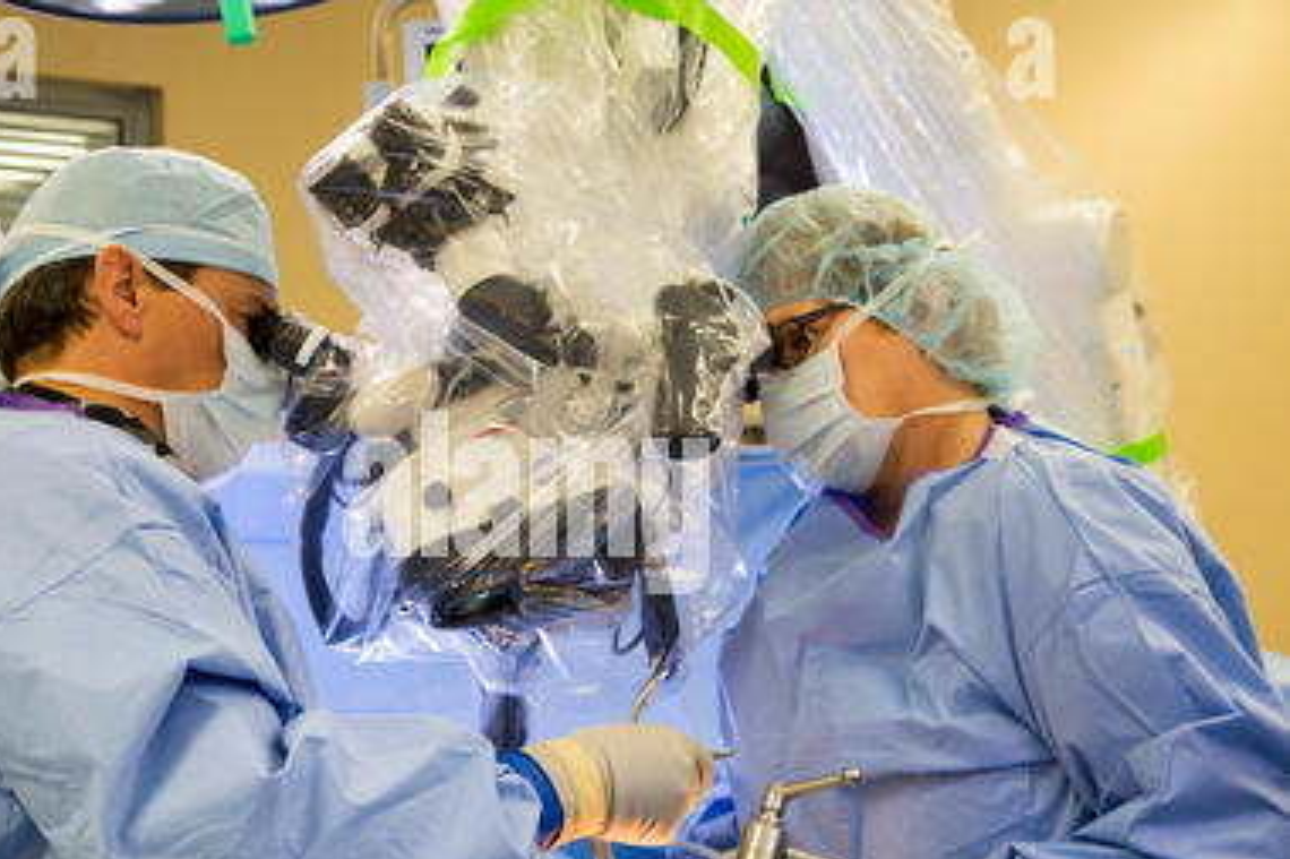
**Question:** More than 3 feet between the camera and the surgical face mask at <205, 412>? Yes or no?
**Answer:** yes

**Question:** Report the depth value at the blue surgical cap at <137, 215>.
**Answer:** 5.1 feet

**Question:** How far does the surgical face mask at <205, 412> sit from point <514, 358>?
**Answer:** 1.0 feet

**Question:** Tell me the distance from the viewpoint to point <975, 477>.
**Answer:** 5.6 feet

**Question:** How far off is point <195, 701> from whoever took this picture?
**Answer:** 4.1 feet

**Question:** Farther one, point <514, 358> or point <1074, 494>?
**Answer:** point <1074, 494>

